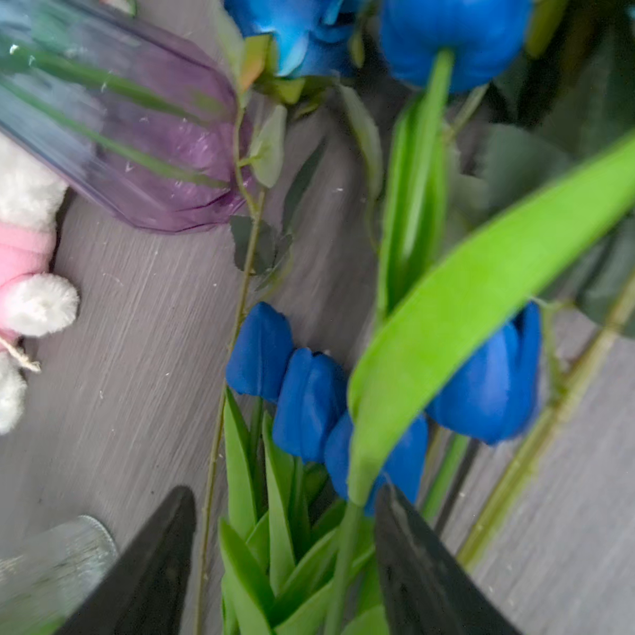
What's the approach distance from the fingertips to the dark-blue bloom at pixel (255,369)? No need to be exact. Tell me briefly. The dark-blue bloom at pixel (255,369): 7 centimeters.
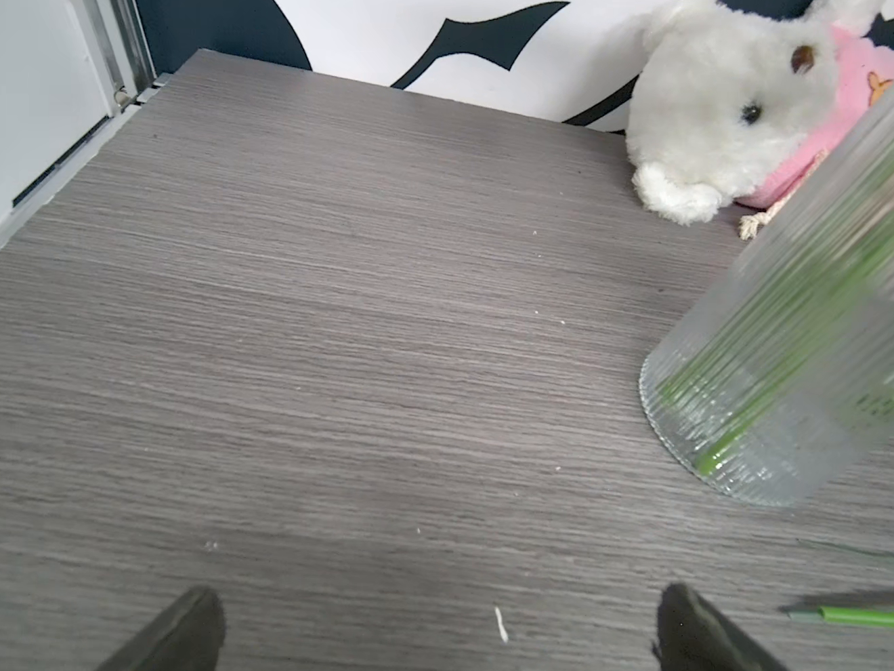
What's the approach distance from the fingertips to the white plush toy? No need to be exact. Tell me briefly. The white plush toy: 26 centimeters.
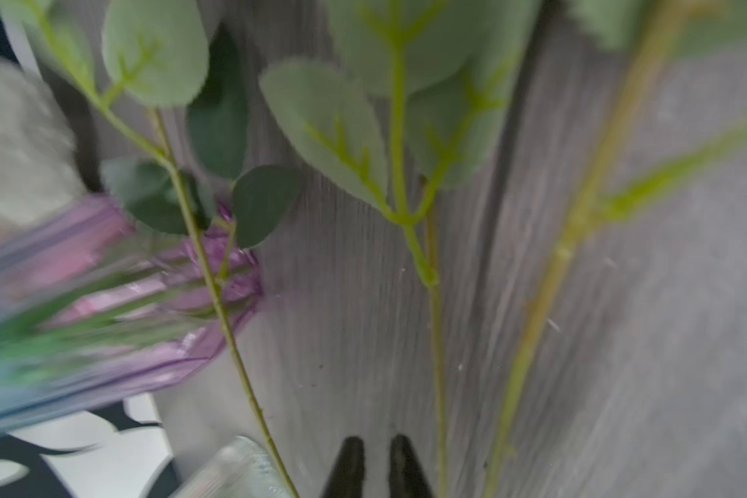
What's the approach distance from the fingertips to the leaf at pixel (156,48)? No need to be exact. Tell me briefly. The leaf at pixel (156,48): 7 centimeters.
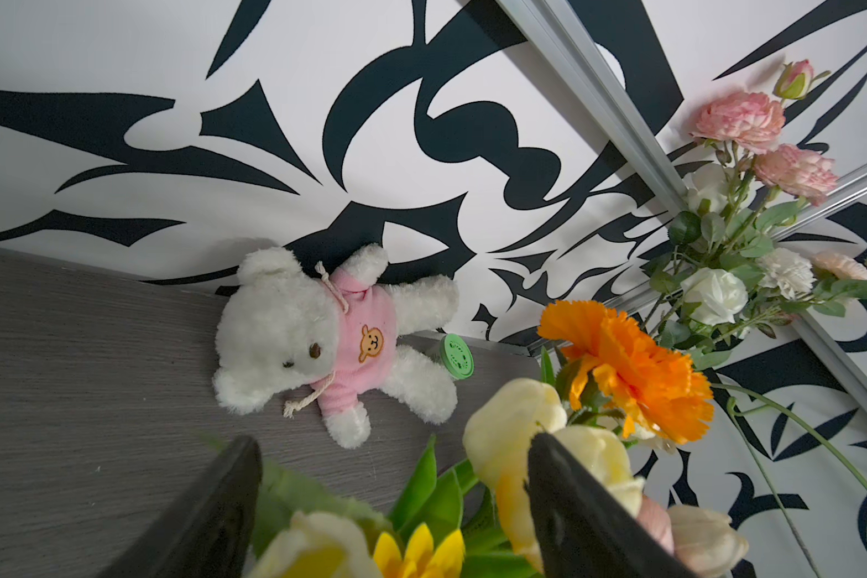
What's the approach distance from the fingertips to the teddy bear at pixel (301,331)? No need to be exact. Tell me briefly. The teddy bear: 22 centimeters.
